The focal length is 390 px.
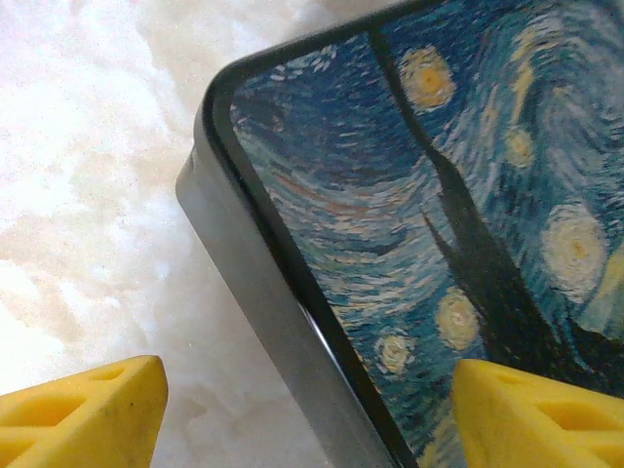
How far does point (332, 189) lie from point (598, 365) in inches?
4.27

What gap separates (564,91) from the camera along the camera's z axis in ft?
0.41

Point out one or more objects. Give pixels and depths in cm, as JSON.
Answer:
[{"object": "painted box", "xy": [440, 195], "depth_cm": 10.1}]

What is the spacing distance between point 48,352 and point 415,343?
12.4cm

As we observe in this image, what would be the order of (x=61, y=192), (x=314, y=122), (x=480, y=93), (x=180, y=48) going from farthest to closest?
(x=180, y=48), (x=61, y=192), (x=480, y=93), (x=314, y=122)

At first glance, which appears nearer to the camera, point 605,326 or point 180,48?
point 605,326

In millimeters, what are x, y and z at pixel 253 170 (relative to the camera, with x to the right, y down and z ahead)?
(-11, -15, 83)

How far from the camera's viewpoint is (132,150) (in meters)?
0.15

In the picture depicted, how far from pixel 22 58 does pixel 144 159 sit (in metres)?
0.05

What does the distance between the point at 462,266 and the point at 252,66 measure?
73 mm

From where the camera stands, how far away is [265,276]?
10.0cm

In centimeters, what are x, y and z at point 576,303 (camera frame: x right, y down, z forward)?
(8.6, 2.1, 12.1)

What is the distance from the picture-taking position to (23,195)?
13.3 centimetres

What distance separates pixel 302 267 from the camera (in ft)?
0.28

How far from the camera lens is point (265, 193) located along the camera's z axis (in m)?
0.08

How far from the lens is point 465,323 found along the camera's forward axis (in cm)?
10.2

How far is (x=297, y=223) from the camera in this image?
8.6 centimetres

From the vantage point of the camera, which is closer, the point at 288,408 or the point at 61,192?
the point at 61,192
